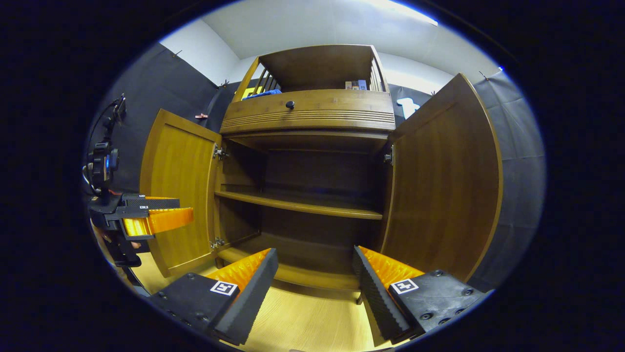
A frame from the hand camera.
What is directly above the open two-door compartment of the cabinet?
A drawer with a ridged lower front is directly above it.
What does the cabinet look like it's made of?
It seems to be made of brown wood.
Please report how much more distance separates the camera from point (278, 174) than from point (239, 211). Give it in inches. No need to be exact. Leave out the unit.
7
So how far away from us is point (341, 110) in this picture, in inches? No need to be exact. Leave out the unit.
15
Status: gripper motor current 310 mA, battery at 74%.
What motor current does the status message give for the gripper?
310 mA
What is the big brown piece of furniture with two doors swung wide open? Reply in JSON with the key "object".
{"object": "cabinet"}
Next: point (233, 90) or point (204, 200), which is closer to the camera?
point (204, 200)
